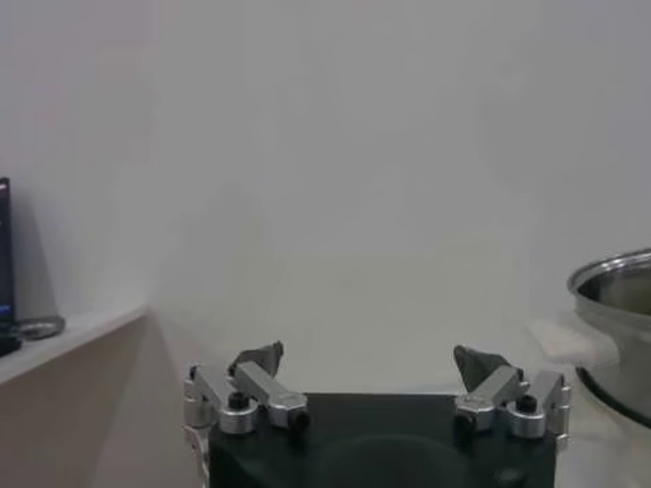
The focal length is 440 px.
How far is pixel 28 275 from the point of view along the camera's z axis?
80.8cm

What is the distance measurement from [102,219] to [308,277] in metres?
0.37

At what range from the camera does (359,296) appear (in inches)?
27.53

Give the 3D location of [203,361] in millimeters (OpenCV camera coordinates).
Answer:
(-209, 202, 764)

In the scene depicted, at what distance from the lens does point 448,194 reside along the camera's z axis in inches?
25.84

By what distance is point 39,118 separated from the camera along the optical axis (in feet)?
2.53

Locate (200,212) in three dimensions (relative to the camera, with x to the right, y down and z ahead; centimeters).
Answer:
(-20.4, -5.1, 73.4)

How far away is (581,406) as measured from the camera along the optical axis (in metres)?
0.32

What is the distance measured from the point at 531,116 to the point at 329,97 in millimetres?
303

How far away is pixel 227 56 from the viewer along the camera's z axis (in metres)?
0.70

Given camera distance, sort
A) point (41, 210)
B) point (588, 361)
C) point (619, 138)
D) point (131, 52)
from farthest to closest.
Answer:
point (41, 210)
point (131, 52)
point (619, 138)
point (588, 361)

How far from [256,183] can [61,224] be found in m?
0.36

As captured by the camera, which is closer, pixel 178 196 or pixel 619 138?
pixel 619 138

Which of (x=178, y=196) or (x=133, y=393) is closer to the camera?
(x=178, y=196)

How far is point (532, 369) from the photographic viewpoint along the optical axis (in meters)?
0.66

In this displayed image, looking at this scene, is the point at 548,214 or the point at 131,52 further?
the point at 131,52

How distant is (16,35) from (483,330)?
0.91m

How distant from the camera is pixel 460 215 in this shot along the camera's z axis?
0.66m

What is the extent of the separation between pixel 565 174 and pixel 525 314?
0.22 m

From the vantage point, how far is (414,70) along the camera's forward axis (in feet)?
2.13

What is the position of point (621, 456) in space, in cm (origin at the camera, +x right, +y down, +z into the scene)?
(20.7, 14.9, 28.9)

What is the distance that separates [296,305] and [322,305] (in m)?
0.04

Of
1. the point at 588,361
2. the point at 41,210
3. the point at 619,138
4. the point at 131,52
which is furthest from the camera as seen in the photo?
the point at 41,210
